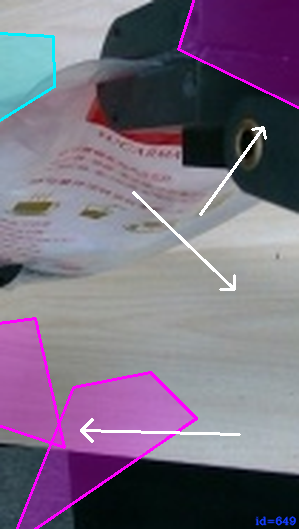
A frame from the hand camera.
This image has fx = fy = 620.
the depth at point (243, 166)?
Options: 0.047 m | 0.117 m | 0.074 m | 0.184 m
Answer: 0.074 m
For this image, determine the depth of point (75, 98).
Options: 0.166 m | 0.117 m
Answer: 0.117 m
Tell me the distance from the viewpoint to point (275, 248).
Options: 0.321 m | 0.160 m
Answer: 0.321 m
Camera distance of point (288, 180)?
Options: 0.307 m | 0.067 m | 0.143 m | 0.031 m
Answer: 0.067 m
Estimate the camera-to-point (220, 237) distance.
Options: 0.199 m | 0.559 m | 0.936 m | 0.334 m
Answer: 0.334 m
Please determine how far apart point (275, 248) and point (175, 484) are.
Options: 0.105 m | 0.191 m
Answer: 0.191 m
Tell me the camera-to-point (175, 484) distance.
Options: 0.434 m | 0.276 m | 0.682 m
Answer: 0.434 m
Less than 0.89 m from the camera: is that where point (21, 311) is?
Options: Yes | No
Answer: Yes
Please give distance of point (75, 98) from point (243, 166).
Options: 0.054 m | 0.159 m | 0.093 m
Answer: 0.054 m
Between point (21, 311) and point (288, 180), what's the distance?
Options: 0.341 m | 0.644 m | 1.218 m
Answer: 0.341 m
